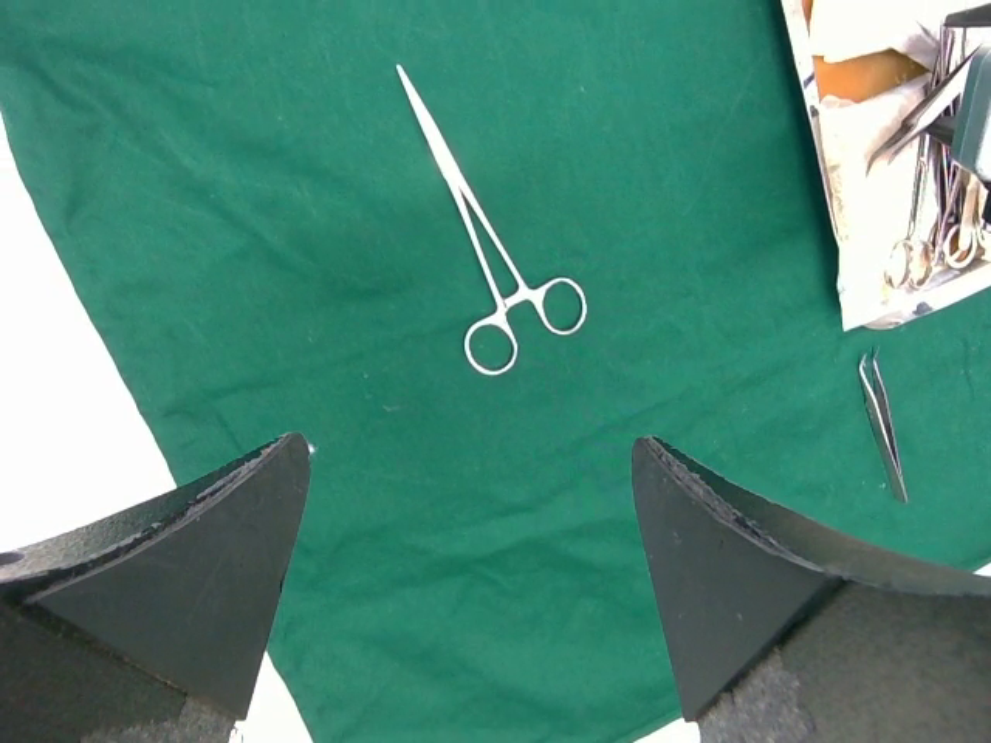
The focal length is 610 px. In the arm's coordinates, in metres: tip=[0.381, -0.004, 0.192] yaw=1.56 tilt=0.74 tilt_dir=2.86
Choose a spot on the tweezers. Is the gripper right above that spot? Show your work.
Tweezers: pixel (875, 395)
Spot straight below the gripper: (409, 352)
Gap right in the image ≈ 0.300 m
Gap up in the image ≈ -0.035 m
Image right, in the arm's axes = (cos(yaw), sin(yaw)) = (cos(1.56), sin(1.56)) = (0.011, 1.000)
Image up, in the arm's axes = (-sin(yaw), cos(yaw)) = (-1.000, 0.011)
Move = gap right · image right + gap up · image up = 0.300 · (0.011, 1.000) + (-0.035) · (-1.000, 0.011) = (0.038, 0.300) m
New position = tip + move = (0.381, -0.004) + (0.038, 0.300) = (0.419, 0.296) m
Length of the move = √(0.038² + 0.300²) = 0.302 m
Lined up (within 0.02 m)? 0.302 ≥ 0.02, so no
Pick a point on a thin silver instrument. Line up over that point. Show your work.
Thin silver instrument: pixel (459, 186)
Spot straight below the gripper: (409, 352)
Gap right in the image ≈ 0.025 m
Gap up in the image ≈ 0.083 m
Image right, in the arm's axes = (cos(yaw), sin(yaw)) = (cos(1.56), sin(1.56)) = (0.011, 1.000)
Image up, in the arm's axes = (-sin(yaw), cos(yaw)) = (-1.000, 0.011)
Move = gap right · image right + gap up · image up = 0.025 · (0.011, 1.000) + 0.083 · (-1.000, 0.011) = (-0.083, 0.026) m
New position = tip + move = (0.381, -0.004) + (-0.083, 0.026) = (0.298, 0.022) m
Length of the move = √((-0.083)² + 0.026²) = 0.087 m
Lined up before moving (within 0.02 m)? 0.087 ≥ 0.02, so no
